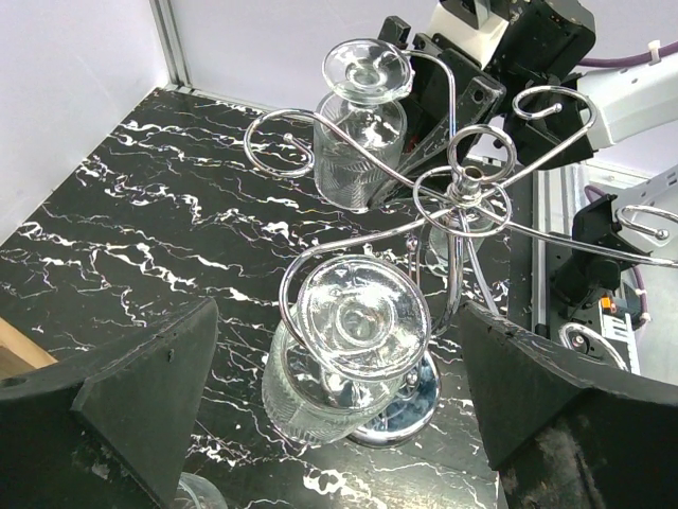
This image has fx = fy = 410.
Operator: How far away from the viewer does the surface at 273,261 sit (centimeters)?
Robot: That's 58.9 cm.
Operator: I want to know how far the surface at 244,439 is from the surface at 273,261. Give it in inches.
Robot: Approximately 9.4 in.
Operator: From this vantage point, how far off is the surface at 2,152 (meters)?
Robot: Roughly 0.541 m.
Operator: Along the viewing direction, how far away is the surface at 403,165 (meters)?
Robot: That's 0.318 m.
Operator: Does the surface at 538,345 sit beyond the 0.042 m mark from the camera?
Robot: Yes
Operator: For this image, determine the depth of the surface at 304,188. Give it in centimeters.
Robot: The camera is 67.5 cm from the surface at 304,188.
